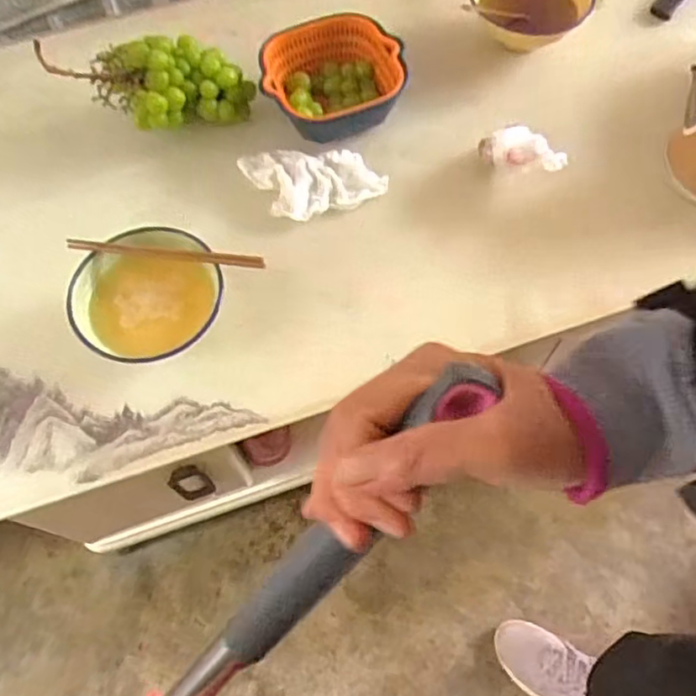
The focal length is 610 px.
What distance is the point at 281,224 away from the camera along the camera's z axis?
0.818 meters

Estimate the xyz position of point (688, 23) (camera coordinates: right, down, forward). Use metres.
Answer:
(0.512, -0.488, 0.919)

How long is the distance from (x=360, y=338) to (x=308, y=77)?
41.8 cm

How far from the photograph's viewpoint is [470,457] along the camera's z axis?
217 millimetres

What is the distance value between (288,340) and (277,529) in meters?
0.508

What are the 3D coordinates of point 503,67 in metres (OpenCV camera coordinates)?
(0.234, -0.422, 0.921)

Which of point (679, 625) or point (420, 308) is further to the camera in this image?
point (679, 625)

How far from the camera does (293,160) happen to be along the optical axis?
32.92 inches

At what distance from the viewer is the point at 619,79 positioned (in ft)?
2.965

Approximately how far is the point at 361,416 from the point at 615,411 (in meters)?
0.098

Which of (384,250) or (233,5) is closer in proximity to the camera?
(384,250)

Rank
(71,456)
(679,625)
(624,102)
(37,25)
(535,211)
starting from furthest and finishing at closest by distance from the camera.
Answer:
(37,25)
(679,625)
(624,102)
(535,211)
(71,456)

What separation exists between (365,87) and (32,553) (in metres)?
1.004

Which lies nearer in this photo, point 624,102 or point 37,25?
point 624,102

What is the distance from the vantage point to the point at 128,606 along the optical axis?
1071mm

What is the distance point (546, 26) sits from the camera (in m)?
1.004

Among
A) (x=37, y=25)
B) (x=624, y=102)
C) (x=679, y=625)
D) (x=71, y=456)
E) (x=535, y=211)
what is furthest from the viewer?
(x=37, y=25)

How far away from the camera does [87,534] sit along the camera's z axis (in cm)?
94.6

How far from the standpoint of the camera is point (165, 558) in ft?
3.730

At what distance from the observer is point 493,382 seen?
23.0 cm

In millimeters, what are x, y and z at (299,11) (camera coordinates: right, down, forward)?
(-84, -586, 1065)

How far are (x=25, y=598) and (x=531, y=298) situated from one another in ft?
3.348

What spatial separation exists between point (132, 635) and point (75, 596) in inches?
5.21
